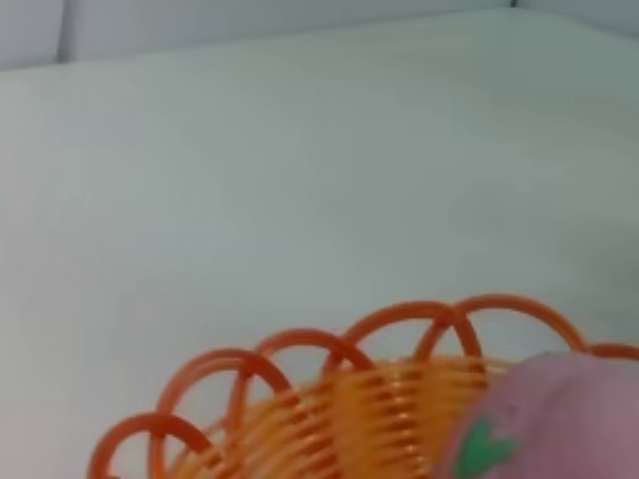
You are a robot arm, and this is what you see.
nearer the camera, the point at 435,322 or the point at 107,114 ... the point at 435,322
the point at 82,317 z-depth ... 41 centimetres
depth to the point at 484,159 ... 59 centimetres
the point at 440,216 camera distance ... 52 centimetres
